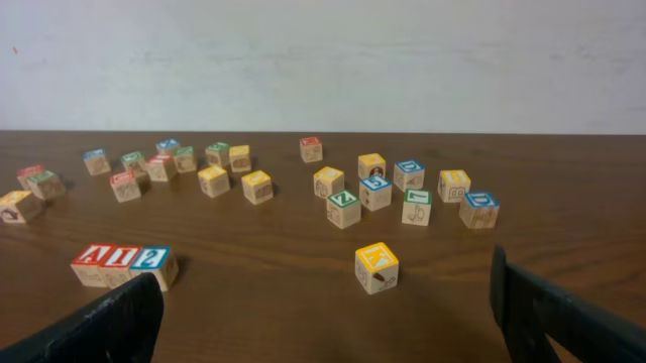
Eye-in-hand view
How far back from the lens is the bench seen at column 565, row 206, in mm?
398mm
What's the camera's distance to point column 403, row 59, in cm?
54.4cm
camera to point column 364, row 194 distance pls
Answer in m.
0.408m
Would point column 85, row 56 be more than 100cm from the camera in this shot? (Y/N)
N
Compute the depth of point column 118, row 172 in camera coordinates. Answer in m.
0.527m
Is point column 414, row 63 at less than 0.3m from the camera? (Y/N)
N
